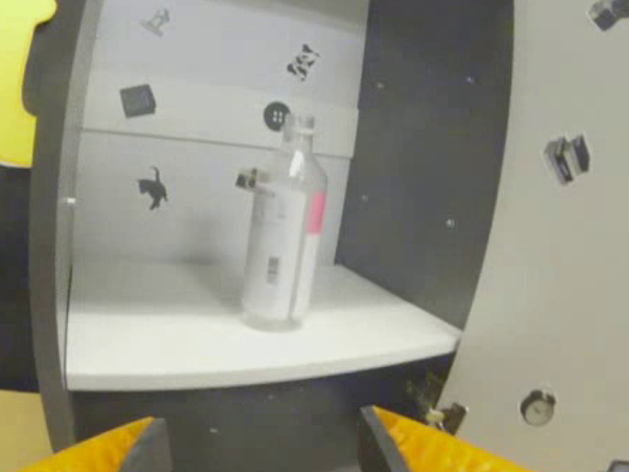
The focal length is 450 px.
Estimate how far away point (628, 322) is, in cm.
23.4
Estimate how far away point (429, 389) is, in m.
0.413
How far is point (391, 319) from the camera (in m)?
0.438
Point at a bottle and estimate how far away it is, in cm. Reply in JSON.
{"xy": [288, 184], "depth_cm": 37.5}
